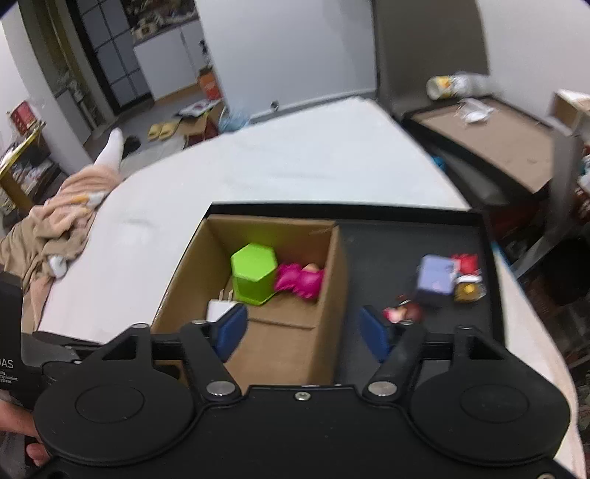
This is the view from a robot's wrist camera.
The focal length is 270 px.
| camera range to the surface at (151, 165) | 0.639 metres. |
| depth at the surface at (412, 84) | 0.655 metres. |
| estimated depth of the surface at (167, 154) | 1.547 metres. |
